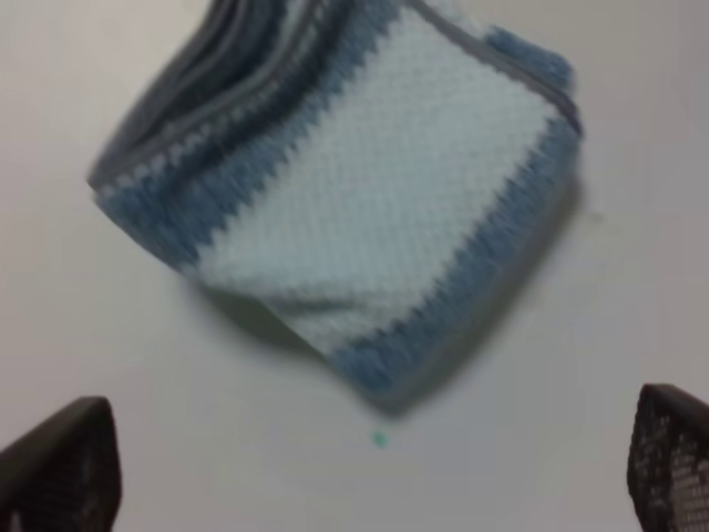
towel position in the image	(343,188)
